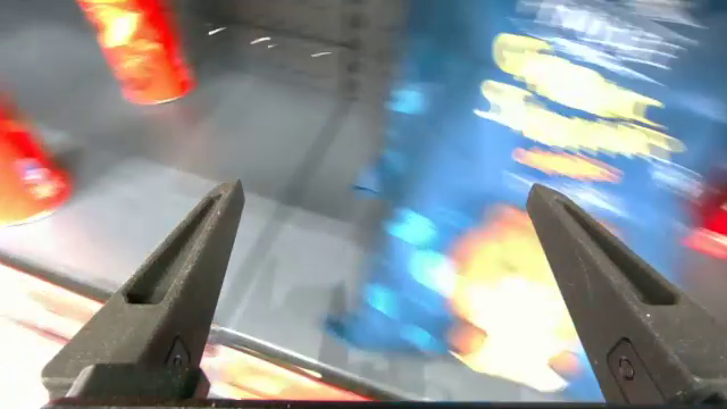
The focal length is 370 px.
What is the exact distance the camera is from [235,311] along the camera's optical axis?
272 mm

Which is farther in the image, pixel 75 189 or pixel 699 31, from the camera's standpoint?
pixel 75 189

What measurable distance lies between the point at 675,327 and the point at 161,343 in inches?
3.75

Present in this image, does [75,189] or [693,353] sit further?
[75,189]

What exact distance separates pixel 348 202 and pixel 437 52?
0.166m

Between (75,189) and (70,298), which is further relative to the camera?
(75,189)

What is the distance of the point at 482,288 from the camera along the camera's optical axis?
8.03 inches

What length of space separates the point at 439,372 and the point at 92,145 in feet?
1.288

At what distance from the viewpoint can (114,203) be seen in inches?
13.03

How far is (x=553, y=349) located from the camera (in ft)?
0.655

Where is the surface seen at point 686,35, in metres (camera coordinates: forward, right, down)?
(0.176, 0.154, -0.080)

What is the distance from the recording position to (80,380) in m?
0.057

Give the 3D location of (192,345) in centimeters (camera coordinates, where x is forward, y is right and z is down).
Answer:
(8.3, -3.8, 3.2)

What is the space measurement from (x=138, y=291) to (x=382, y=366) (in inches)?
8.23

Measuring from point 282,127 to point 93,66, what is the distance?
0.276 m

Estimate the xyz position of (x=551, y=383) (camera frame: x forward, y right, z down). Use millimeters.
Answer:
(206, 105, 100)

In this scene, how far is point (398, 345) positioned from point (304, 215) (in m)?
0.155

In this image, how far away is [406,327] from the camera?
0.219 m

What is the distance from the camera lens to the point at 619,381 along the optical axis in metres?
0.077

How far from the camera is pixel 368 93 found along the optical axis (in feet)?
1.321

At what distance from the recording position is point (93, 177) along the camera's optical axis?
1.149 feet

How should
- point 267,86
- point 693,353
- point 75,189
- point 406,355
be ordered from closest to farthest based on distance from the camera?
1. point 693,353
2. point 406,355
3. point 75,189
4. point 267,86

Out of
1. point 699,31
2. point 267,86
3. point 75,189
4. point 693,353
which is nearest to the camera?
point 693,353
